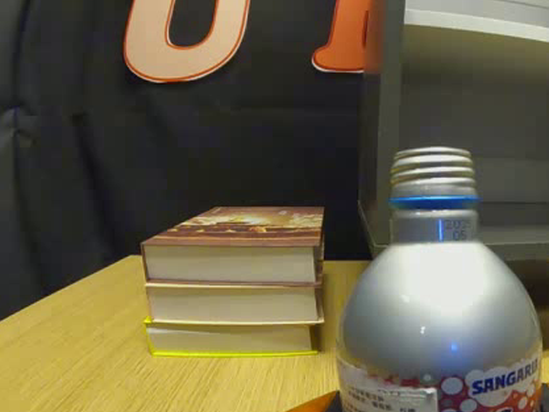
**Question:** the spot at pixel <395, 96> further than 500 millimetres from cam
**Answer:** nope

**Question:** What's the camera depth reading for the bottle at <441, 385>? A rough figure will do. Say it as you would aloud.
**Answer:** eighty-nine millimetres

**Question:** Which one is deeper in the image, the spot at pixel <421, 80> or the cabinet at <520, 42>?
**Answer:** the spot at pixel <421, 80>

**Question:** Please report the distance between the lens and the spot at pixel <288, 66>. A rough figure will do. Say it as you would aloud.
**Answer:** seven hundred thirty-five millimetres

**Question:** Is it the case that the spot at pixel <420, 119> is closer to the camera than the spot at pixel <82, 117>?
**Answer:** yep

